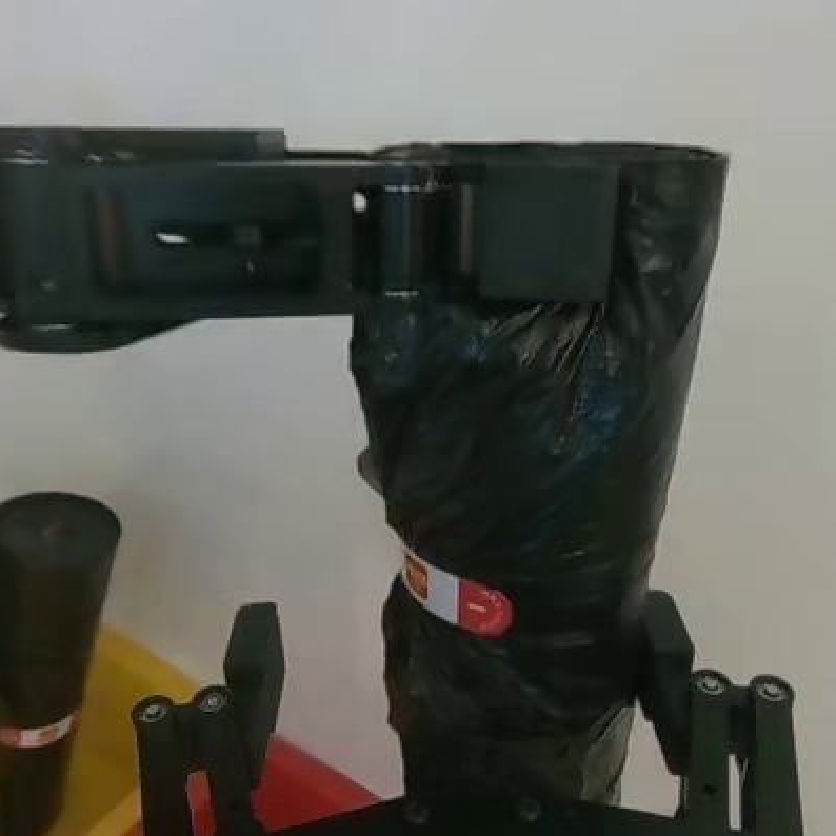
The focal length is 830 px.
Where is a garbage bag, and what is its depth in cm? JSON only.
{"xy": [525, 422], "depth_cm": 12.3}
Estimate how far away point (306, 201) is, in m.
0.107
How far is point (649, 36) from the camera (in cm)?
25.0
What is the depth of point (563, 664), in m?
0.144
